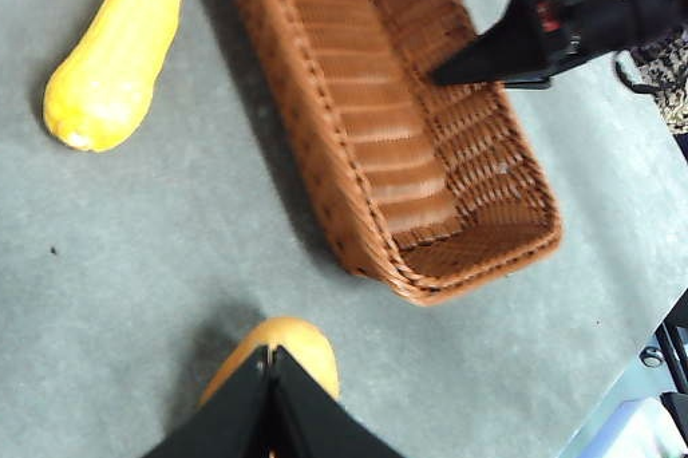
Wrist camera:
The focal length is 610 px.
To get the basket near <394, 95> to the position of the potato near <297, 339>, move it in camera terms 80 mm to the left, 154 mm down and 178 mm back.
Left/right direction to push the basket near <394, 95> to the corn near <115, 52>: left.
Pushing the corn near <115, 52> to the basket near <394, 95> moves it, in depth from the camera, farther
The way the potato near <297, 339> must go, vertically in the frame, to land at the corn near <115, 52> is up.
